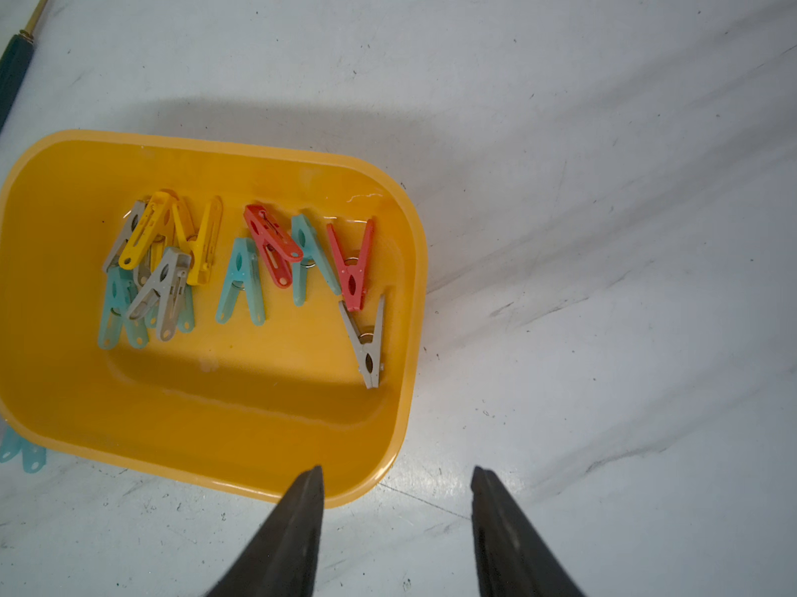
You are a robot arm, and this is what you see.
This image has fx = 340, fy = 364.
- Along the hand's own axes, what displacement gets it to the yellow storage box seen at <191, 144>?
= 11.1 cm left, 7.7 cm up, 12.7 cm forward.
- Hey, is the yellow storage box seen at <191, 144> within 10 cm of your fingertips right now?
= No.
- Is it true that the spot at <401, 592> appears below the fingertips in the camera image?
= Yes.
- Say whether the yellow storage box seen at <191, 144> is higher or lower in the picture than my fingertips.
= Higher.
